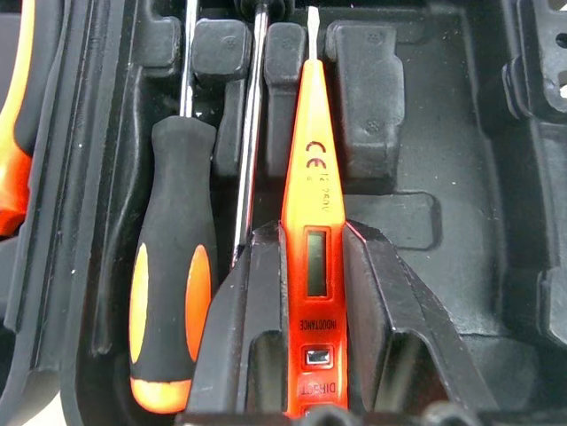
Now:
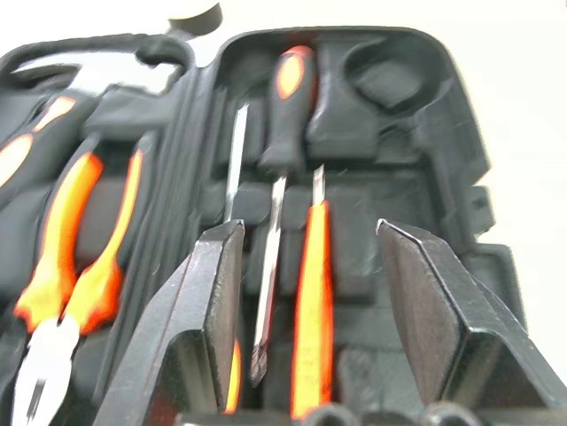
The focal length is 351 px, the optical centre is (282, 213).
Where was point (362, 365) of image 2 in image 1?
[381, 271]
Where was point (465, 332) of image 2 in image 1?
on the gripper
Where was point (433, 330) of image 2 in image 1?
on the gripper
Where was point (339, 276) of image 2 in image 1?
[351, 151]
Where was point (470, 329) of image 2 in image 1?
on the gripper
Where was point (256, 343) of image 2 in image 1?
[235, 246]
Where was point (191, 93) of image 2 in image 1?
out of view
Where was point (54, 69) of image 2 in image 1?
out of view
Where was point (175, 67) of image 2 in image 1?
out of view
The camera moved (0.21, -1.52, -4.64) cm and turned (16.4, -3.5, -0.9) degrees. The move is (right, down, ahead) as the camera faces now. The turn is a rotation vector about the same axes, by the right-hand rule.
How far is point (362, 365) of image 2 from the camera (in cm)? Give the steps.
In image 1: (381, 271)
Lens distortion: small
Corrected for the turn = (381, 271) rotated by (-16.4, 3.5, 0.9) degrees = (414, 387)
Shift in x = 414 − 362 = 52 px
Pixels from centre = 414 − 282 = 132 px
Depth = (focal length × move right − pixels from centre × move ahead) ÷ shift = (351 × 0.21 − 132 × (-4.64)) ÷ 52 = (73.71 − (-612.48)) ÷ 52 = 686.19 ÷ 52 = 13.2 cm
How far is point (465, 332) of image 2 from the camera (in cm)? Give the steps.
In image 1: it moves with the camera, so can't triangulate
Estimated depth ≈ 6.3 cm
